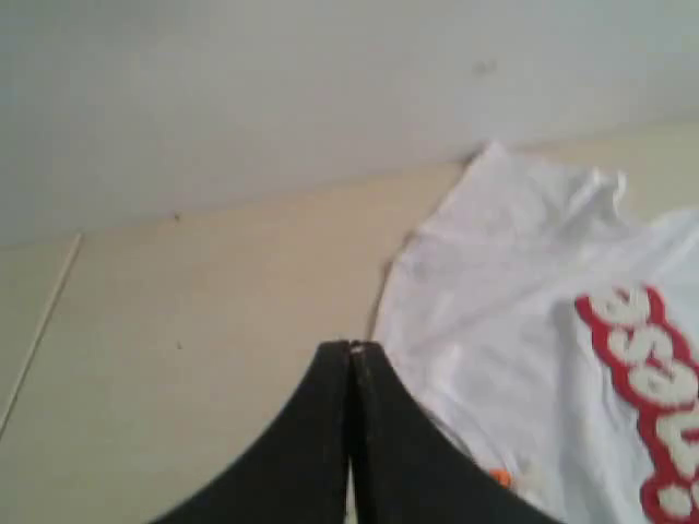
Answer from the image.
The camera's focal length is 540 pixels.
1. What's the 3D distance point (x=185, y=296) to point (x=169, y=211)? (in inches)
5.1 in
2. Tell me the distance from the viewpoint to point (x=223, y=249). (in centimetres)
62.8 cm
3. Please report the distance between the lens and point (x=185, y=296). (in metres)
0.586 m
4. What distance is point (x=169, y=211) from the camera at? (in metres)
0.662 m
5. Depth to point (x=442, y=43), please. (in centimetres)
51.8 cm
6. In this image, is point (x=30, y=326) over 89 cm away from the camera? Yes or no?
no
